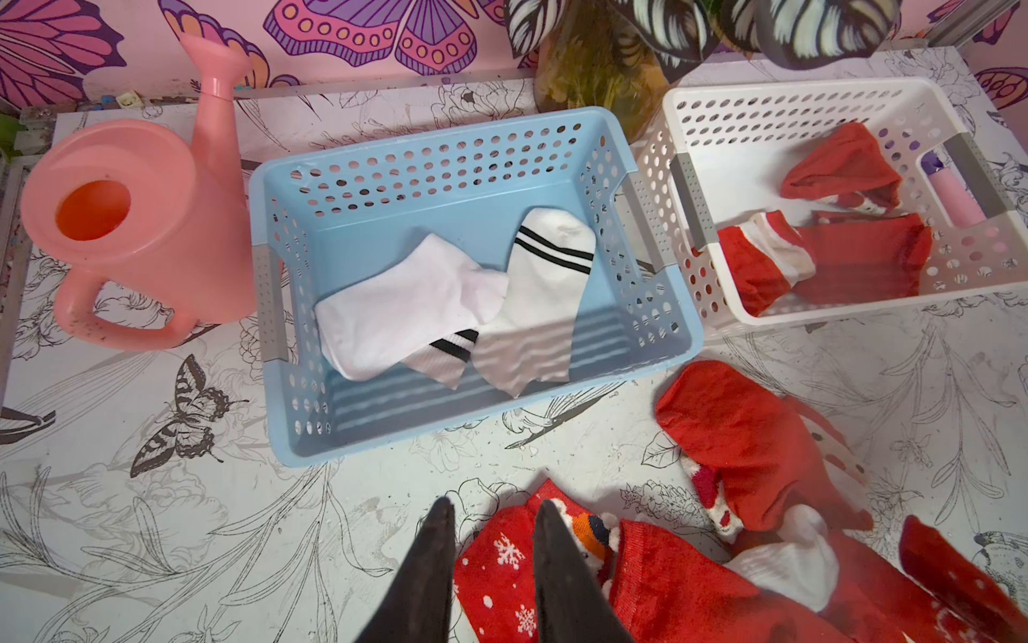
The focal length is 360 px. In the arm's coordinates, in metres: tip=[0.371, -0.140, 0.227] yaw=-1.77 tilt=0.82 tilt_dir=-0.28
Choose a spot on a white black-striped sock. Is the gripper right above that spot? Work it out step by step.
White black-striped sock: at (522, 346)
Where the gripper would land: (472, 475)
Error right in the image ≈ 0.041 m
Error up in the image ≈ 0.099 m
Image right, in the arm's axes = (cos(yaw), sin(yaw)) = (cos(-1.77), sin(-1.77)) = (-0.198, -0.980)
Image up, in the arm's axes = (-sin(yaw), cos(yaw)) = (0.980, -0.198)
Move = error right · image right + error up · image up = 0.041 · (-0.198, -0.980) + 0.099 · (0.980, -0.198) = (0.089, -0.060) m
New position = tip + move = (0.371, -0.140) + (0.089, -0.060) = (0.460, -0.200) m
Length of the move = √(0.089² + (-0.060)²) = 0.107 m
Lined up (within 0.02 m)? 0.107 ≥ 0.02, so no
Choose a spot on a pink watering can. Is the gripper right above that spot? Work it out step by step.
Pink watering can: at (134, 204)
Where the gripper would land: (472, 475)
Error right in the image ≈ -0.209 m
Error up in the image ≈ 0.147 m
Image right, in the arm's axes = (cos(yaw), sin(yaw)) = (cos(-1.77), sin(-1.77)) = (-0.198, -0.980)
Image up, in the arm's axes = (-sin(yaw), cos(yaw)) = (0.980, -0.198)
Move = error right · image right + error up · image up = -0.209 · (-0.198, -0.980) + 0.147 · (0.980, -0.198) = (0.185, 0.176) m
New position = tip + move = (0.371, -0.140) + (0.185, 0.176) = (0.556, 0.036) m
Length of the move = √(0.185² + 0.176²) = 0.255 m
Lined up (within 0.02 m)? 0.255 ≥ 0.02, so no
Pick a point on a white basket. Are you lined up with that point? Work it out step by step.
White basket: at (730, 137)
Where the gripper would land: (472, 475)
Error right in the image ≈ 0.267 m
Error up in the image ≈ 0.313 m
Image right, in the arm's axes = (cos(yaw), sin(yaw)) = (cos(-1.77), sin(-1.77)) = (-0.198, -0.980)
Image up, in the arm's axes = (-sin(yaw), cos(yaw)) = (0.980, -0.198)
Move = error right · image right + error up · image up = 0.267 · (-0.198, -0.980) + 0.313 · (0.980, -0.198) = (0.254, -0.324) m
New position = tip + move = (0.371, -0.140) + (0.254, -0.324) = (0.625, -0.464) m
Length of the move = √(0.254² + (-0.324)²) = 0.412 m
Lined up (within 0.02 m)? 0.412 ≥ 0.02, so no
